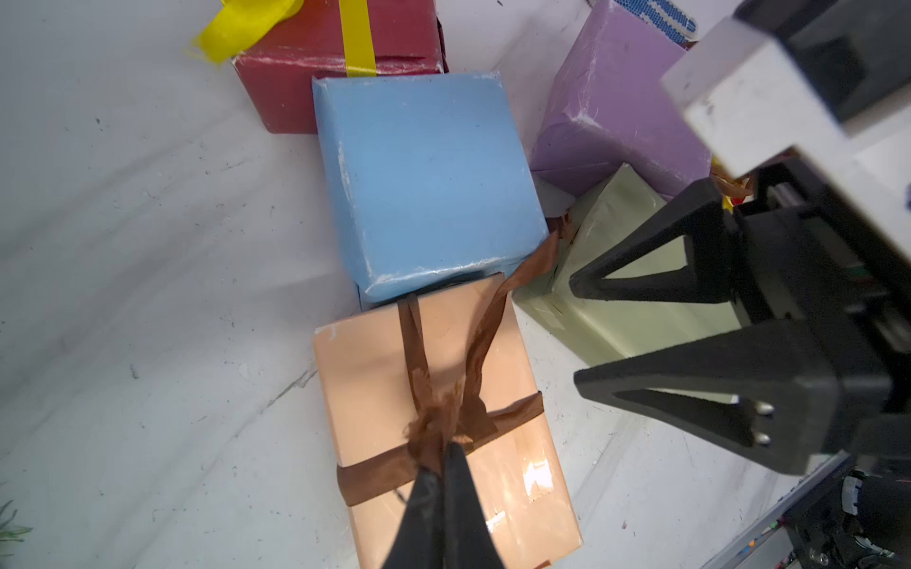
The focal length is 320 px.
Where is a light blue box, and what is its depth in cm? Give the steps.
Position in the image: (432, 188)
Edge pixels: (408, 76), (452, 278)
Span in the image = √((452 - 408)² + (278 - 76)²) = 207 px
Actual span ≈ 13.0 cm
Distance from the camera = focal length × actual span / span in the image = 320 × 13.0 / 207 = 20.1 cm
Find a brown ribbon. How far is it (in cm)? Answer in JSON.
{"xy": [460, 409], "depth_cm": 19.4}
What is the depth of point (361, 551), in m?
0.172
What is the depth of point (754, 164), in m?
0.084
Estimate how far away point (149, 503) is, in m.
0.201
